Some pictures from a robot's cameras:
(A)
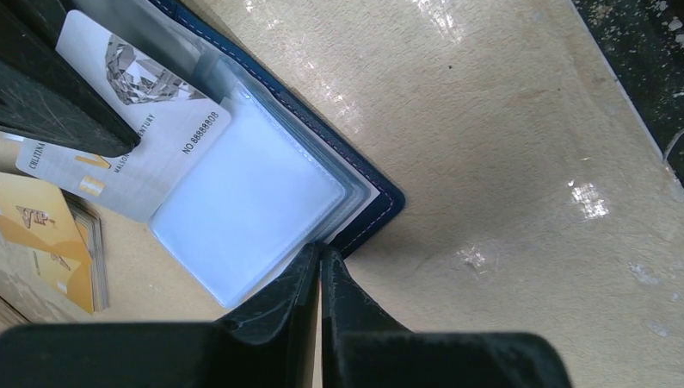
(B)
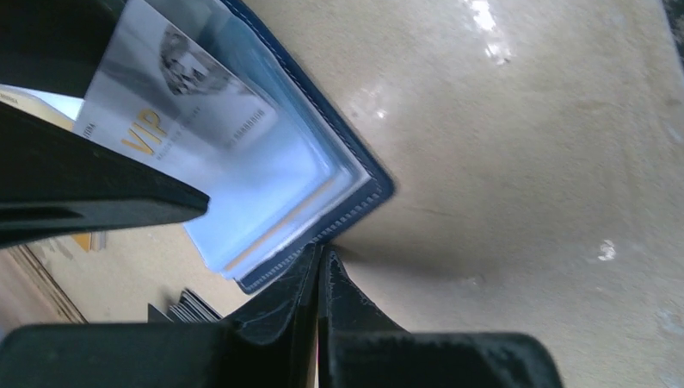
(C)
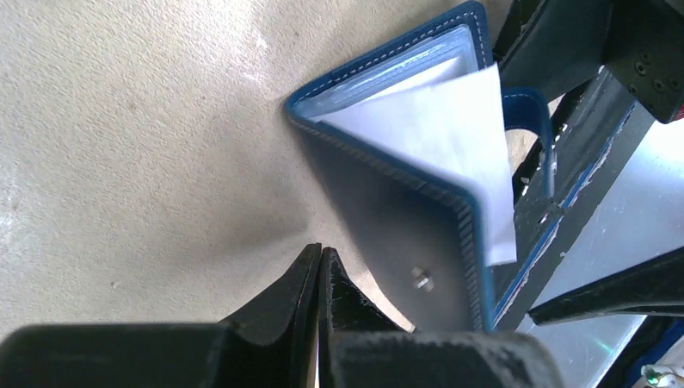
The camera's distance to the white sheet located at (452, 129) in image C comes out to 116 mm.
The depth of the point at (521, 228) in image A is 119 mm.
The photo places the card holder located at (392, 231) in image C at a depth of 142 mm.
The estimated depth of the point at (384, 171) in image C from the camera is 119 mm.
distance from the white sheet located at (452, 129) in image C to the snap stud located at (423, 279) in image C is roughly 63 mm
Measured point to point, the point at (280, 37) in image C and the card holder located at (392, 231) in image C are 80 mm apart.
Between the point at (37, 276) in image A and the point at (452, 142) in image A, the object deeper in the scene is the point at (37, 276) in image A.
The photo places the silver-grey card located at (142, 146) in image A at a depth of 139 mm.
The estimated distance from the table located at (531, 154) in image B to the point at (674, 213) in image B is 36 mm.
